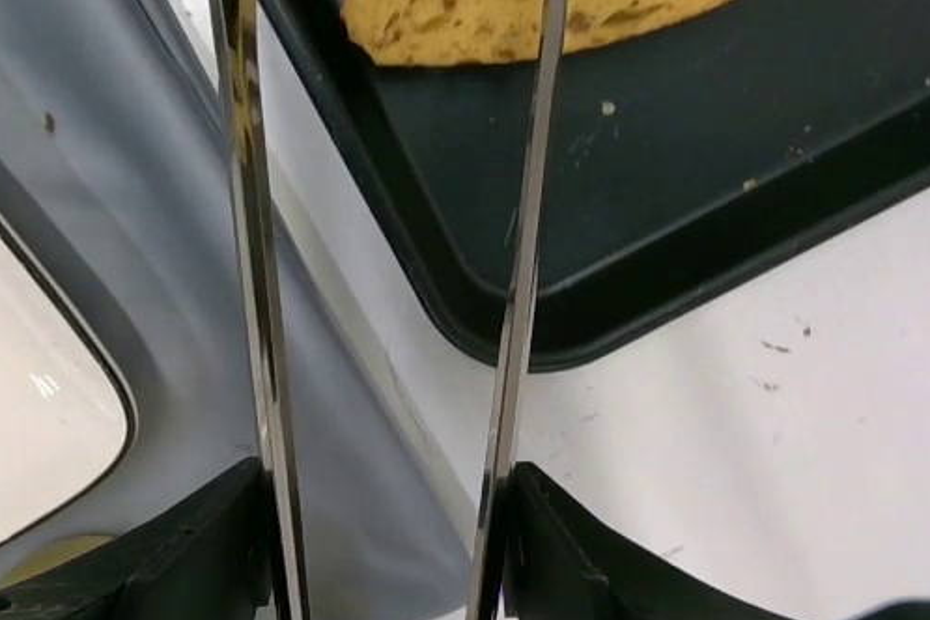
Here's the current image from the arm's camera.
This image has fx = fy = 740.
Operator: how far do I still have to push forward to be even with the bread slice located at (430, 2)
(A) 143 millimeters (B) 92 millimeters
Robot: B
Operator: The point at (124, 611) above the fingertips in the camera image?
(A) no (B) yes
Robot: A
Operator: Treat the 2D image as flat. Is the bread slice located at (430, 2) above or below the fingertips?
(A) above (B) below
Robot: A
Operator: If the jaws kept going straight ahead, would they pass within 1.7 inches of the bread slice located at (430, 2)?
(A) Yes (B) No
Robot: B
